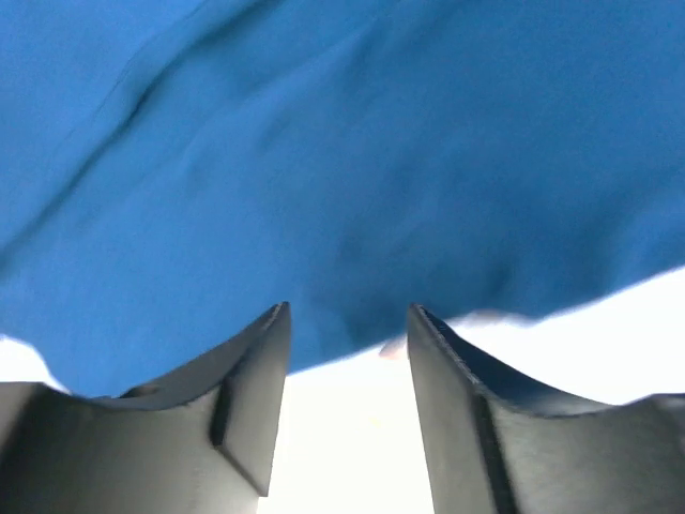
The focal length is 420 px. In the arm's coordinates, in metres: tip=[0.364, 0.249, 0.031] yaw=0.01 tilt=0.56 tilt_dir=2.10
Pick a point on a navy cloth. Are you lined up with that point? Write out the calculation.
Navy cloth: at (215, 161)
Going straight down, the gripper lands at: (362, 289)
Error right in the picture ~ -0.061 m
Error up in the picture ~ 0.048 m
Picture right, in the arm's axes = (cos(yaw), sin(yaw)) = (cos(0.01), sin(0.01)) = (1.000, 0.010)
Picture up, in the arm's axes = (-sin(yaw), cos(yaw)) = (-0.010, 1.000)
Move = error right * picture right + error up * picture up = -0.061 * (1.000, 0.010) + 0.048 * (-0.010, 1.000) = (-0.061, 0.047) m
New position = tip + move = (0.364, 0.249) + (-0.061, 0.047) = (0.303, 0.296) m
Distance to move = sqrt((-0.061)**2 + 0.047**2) = 0.077 m
Lined up (within 0.02 m)? 0.077 >= 0.02, so no
